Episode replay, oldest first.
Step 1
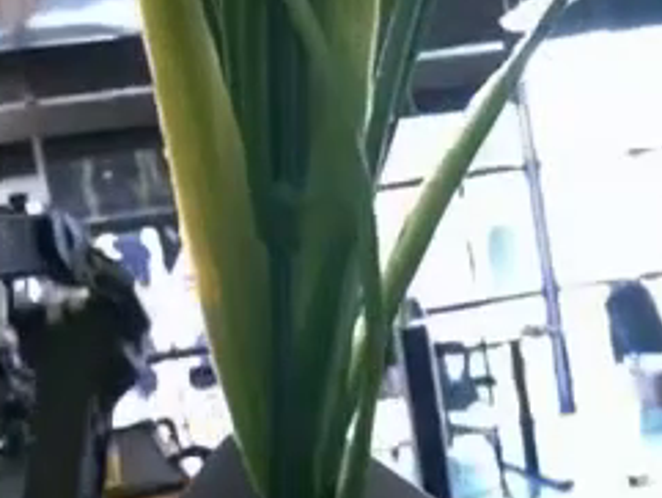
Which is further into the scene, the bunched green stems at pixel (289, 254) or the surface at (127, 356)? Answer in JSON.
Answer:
{"value": "surface at (127, 356)"}
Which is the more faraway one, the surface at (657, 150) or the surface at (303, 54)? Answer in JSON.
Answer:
{"value": "surface at (657, 150)"}
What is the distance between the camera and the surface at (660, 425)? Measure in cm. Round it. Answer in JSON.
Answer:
{"value_cm": 457}
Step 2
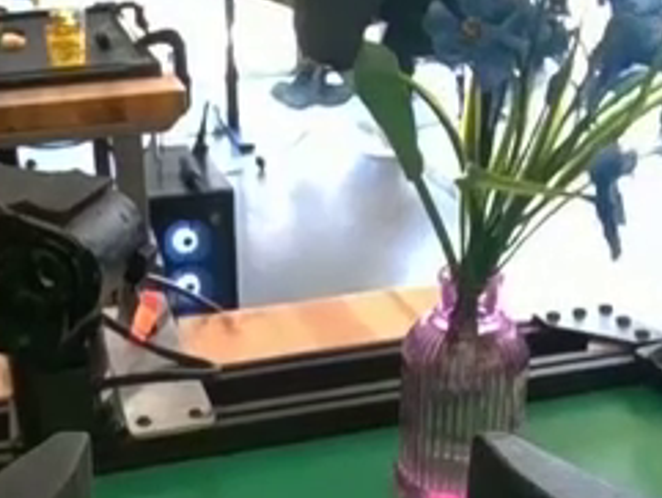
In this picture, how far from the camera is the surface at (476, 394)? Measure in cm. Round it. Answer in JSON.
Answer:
{"value_cm": 43}
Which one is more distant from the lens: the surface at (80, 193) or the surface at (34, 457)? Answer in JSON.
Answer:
{"value": "surface at (80, 193)"}
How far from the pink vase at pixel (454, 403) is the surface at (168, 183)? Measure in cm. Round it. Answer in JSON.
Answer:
{"value_cm": 174}
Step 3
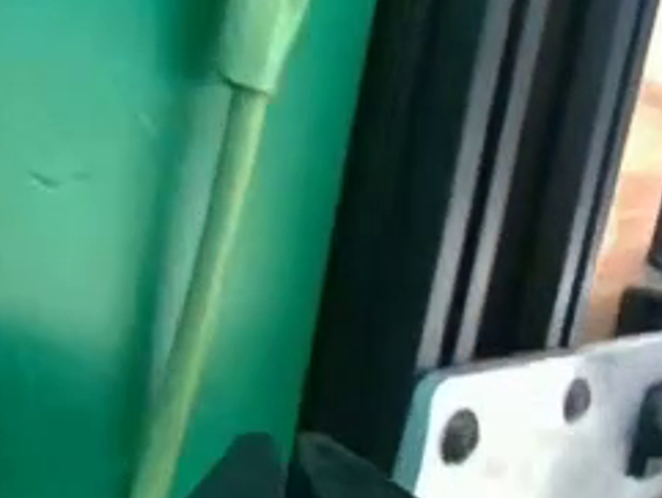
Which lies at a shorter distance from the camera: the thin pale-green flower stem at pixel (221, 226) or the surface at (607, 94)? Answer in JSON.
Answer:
{"value": "thin pale-green flower stem at pixel (221, 226)"}
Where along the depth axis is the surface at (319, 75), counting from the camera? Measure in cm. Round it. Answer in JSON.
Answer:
{"value_cm": 13}
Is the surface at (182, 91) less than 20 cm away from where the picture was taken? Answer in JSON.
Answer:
{"value": true}
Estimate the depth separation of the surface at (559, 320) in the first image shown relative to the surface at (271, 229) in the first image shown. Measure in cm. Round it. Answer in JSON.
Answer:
{"value_cm": 464}
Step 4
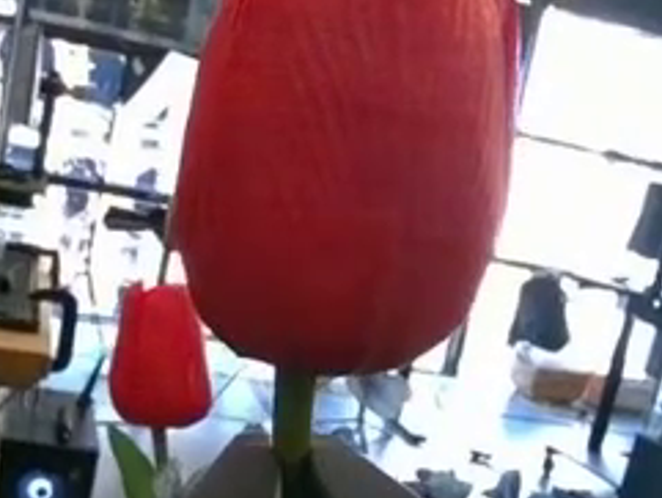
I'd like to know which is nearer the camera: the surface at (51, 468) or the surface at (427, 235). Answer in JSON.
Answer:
{"value": "surface at (427, 235)"}
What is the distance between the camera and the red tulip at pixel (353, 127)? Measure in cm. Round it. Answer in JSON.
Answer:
{"value_cm": 9}
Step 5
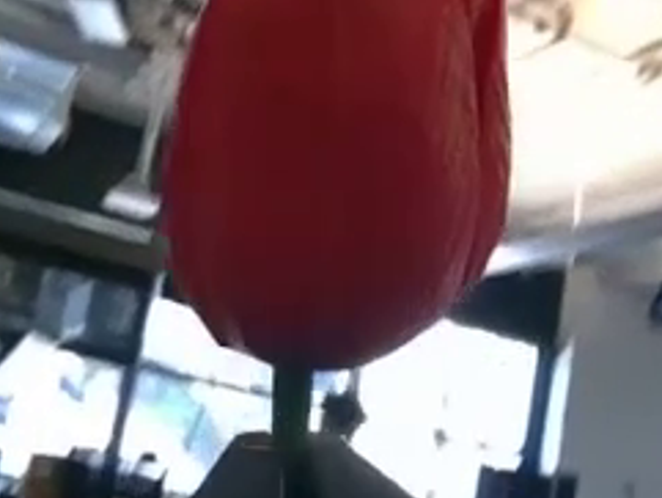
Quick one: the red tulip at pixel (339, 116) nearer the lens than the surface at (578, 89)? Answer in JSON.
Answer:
{"value": true}
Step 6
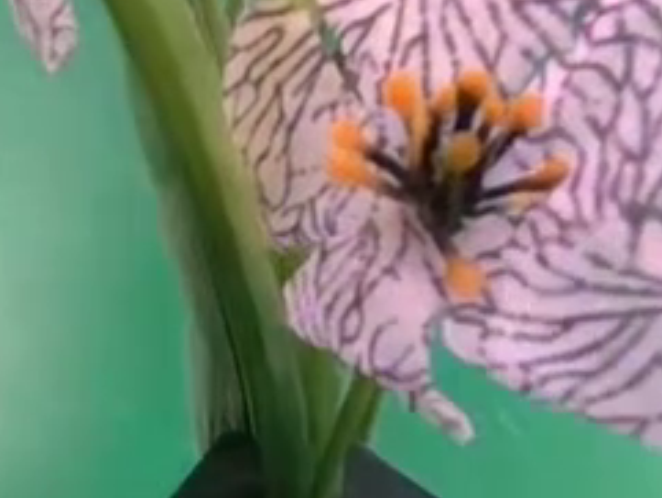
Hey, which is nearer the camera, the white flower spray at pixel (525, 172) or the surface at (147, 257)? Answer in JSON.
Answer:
{"value": "white flower spray at pixel (525, 172)"}
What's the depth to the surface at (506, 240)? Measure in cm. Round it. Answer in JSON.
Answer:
{"value_cm": 8}
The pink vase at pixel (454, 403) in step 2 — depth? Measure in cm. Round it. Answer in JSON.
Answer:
{"value_cm": 43}
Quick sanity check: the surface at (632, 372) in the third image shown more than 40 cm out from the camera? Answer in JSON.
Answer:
{"value": false}
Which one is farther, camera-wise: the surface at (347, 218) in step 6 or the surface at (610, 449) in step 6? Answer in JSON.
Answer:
{"value": "surface at (610, 449) in step 6"}
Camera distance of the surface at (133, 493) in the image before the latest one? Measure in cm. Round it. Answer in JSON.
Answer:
{"value_cm": 351}
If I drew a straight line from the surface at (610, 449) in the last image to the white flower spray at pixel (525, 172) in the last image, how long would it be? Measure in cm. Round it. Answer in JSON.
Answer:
{"value_cm": 19}
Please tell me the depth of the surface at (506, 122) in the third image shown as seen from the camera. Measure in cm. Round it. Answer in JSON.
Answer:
{"value_cm": 16}
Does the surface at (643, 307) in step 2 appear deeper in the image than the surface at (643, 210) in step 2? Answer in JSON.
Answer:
{"value": false}
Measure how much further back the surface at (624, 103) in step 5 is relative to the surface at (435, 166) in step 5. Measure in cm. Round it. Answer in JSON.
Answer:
{"value_cm": 379}
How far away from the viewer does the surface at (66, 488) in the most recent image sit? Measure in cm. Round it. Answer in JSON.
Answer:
{"value_cm": 21}
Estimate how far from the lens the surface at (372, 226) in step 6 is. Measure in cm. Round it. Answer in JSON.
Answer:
{"value_cm": 8}
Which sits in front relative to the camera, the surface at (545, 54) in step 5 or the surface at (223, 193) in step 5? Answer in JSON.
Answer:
{"value": "surface at (223, 193) in step 5"}
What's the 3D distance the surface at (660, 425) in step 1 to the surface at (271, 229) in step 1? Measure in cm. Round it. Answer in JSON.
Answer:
{"value_cm": 484}
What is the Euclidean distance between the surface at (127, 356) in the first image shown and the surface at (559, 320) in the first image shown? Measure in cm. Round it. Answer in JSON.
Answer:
{"value_cm": 435}
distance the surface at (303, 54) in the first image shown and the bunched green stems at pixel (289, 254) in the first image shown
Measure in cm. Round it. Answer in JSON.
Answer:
{"value_cm": 2}
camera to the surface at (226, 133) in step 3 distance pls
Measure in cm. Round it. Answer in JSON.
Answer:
{"value_cm": 12}
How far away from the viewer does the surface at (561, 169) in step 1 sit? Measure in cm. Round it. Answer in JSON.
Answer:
{"value_cm": 487}
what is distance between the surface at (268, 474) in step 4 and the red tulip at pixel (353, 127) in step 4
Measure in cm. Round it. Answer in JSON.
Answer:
{"value_cm": 4}
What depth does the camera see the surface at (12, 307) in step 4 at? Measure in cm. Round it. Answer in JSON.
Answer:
{"value_cm": 159}
